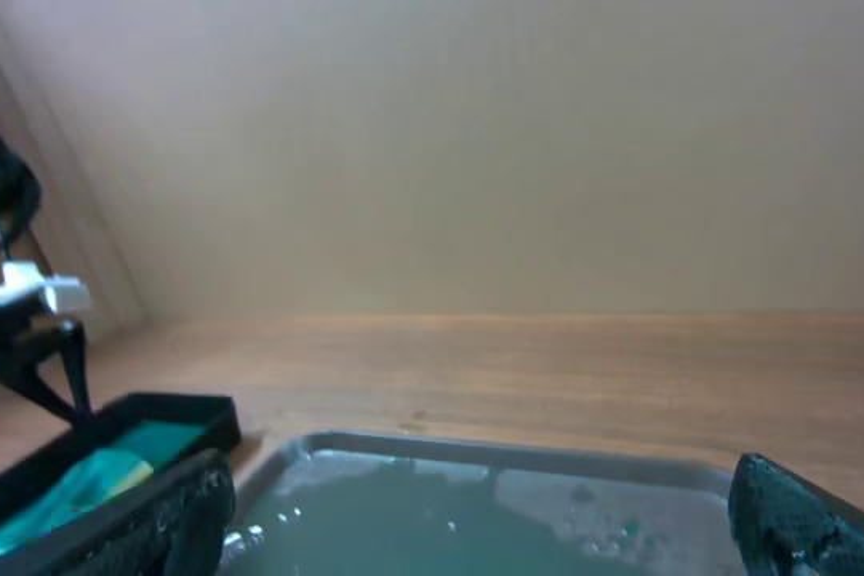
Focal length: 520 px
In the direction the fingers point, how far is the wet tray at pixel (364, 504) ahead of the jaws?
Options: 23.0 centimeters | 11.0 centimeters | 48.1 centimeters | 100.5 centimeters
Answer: 23.0 centimeters
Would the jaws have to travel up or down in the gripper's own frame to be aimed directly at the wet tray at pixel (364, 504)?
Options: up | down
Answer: down
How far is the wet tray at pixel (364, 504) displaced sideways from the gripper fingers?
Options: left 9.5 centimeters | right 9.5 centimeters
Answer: left 9.5 centimeters
